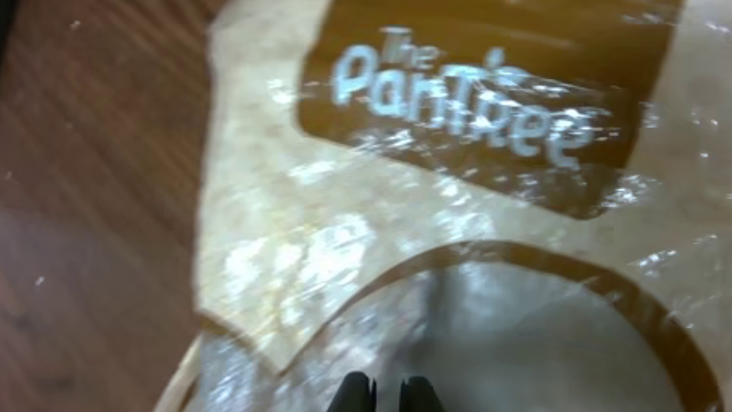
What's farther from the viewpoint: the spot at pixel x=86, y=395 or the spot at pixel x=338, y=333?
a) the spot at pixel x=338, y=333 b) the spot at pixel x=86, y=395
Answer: b)
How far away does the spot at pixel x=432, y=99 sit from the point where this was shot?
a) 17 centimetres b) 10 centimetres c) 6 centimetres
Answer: b)
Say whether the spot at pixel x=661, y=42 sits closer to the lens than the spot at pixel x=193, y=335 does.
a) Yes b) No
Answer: a)
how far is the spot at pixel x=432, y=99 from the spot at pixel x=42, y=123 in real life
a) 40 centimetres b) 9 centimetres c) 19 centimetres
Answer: c)
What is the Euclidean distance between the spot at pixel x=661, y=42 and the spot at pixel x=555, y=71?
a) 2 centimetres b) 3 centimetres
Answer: a)
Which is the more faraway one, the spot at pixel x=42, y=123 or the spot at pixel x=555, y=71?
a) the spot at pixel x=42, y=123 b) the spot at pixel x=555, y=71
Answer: a)
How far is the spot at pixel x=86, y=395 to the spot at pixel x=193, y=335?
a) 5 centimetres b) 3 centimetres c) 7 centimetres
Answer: c)
